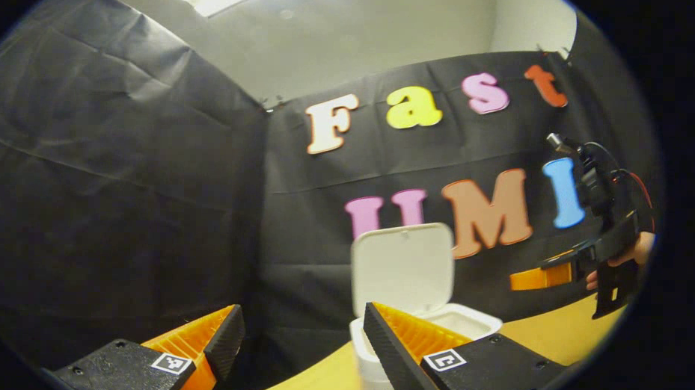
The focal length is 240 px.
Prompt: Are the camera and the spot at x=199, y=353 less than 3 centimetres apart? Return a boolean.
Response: False

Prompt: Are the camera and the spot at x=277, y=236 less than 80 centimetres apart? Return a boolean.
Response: False

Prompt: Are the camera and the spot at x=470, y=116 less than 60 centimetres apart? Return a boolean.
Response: False

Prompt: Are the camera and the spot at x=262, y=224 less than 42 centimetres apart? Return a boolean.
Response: False

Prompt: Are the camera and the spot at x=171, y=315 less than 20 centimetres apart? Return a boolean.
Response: False

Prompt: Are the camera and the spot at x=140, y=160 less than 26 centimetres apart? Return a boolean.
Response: False

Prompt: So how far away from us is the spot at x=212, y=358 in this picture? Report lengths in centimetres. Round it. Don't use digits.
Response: Seven centimetres.

